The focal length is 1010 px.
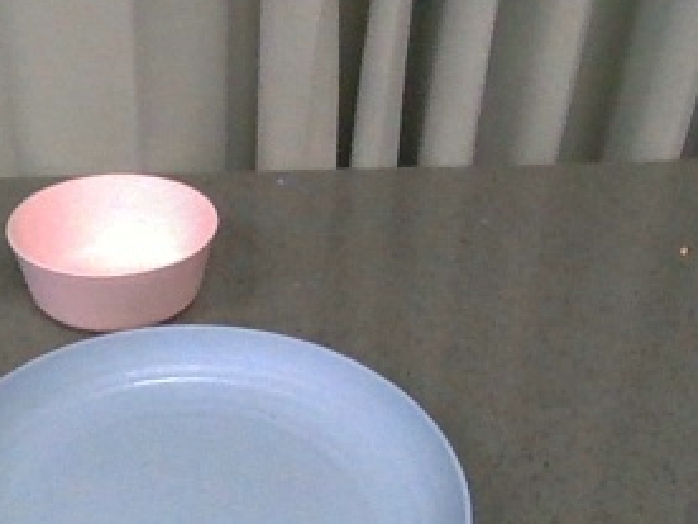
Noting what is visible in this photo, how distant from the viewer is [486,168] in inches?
30.84

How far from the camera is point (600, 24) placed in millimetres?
759

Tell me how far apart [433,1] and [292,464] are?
385 mm

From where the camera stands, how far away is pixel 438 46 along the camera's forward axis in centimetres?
72.2

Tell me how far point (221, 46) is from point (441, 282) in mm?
237

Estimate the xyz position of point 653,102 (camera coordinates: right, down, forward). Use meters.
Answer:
(0.214, -0.113, 0.781)

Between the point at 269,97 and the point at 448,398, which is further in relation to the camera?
the point at 269,97

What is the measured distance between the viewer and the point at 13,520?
401 millimetres

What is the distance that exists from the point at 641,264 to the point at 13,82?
0.431m

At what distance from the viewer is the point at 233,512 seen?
1.380 ft

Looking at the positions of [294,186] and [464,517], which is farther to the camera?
[294,186]

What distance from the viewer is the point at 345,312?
58.3cm

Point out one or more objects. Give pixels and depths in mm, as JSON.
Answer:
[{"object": "light blue plate", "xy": [193, 507], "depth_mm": 421}]

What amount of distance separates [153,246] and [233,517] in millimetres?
234

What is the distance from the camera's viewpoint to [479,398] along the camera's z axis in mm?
522

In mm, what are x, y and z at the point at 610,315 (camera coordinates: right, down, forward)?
(146, 31, 604)

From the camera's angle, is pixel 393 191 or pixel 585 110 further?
pixel 585 110

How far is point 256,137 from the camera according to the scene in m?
0.752
